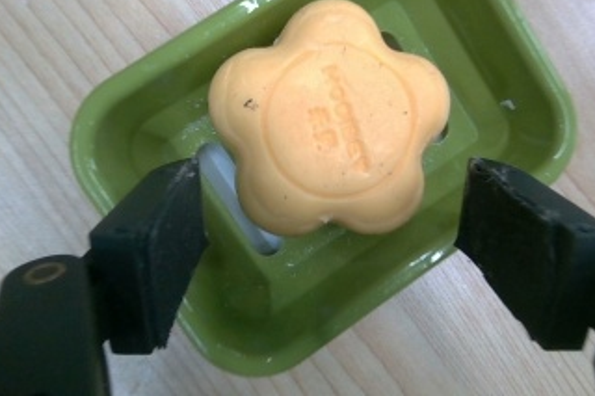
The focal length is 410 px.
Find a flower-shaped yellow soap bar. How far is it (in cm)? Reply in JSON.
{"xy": [331, 103], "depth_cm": 9.3}
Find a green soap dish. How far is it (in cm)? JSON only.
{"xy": [268, 307], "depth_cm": 13.0}
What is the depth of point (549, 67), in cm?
10.5
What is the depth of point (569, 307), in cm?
6.4
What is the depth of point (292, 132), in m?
0.09
